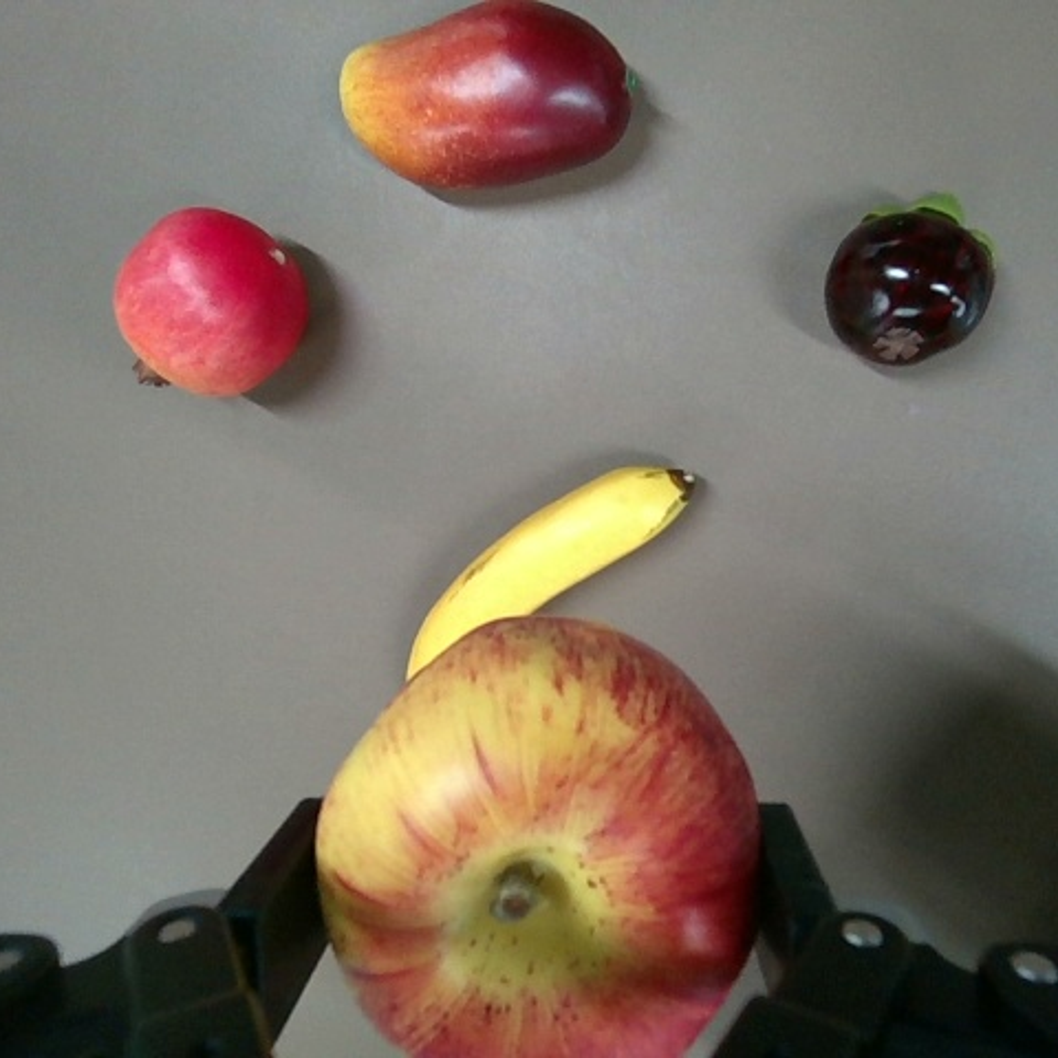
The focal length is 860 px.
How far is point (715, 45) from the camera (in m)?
0.36
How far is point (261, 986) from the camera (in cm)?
11.9
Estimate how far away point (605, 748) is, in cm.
12.4
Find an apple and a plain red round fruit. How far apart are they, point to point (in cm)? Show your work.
Apple: pixel (541, 849), depth ≈ 12.3 cm
Plain red round fruit: pixel (212, 298), depth ≈ 34.9 cm
Gap across the image ≈ 20.8 cm
Depth gap = 34.9 - 12.3 = 22.6 cm
Straight-line distance = √(gap across the image² + depth gap²) = √(20.8² + 22.6²) = 30.7 cm
